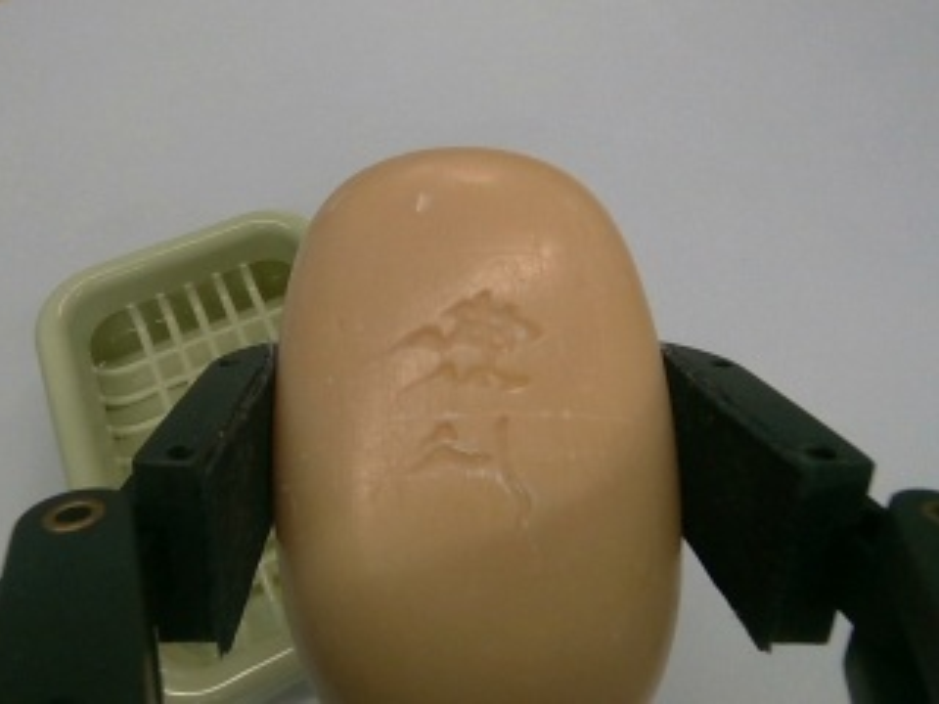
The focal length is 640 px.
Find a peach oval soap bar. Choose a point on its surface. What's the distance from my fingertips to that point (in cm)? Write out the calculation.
Where the fingertips would meet: pixel (453, 394), depth ≈ 11.4 cm
Peach oval soap bar: pixel (479, 494), depth ≈ 7.4 cm
Forward = object depth - fingertip depth = 7.4 - 11.4 = -4.0 cm
Right of the fingertips ≈ 0.0 cm
Down from the fingertips ≈ 0.9 cm
Total distance = √(forward² + right² + down²) = √((-4.0)² + 0.0² + 0.9²) = 4.1 cm
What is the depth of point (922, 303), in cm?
21.8
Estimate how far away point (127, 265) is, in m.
0.181
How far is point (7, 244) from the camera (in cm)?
22.3
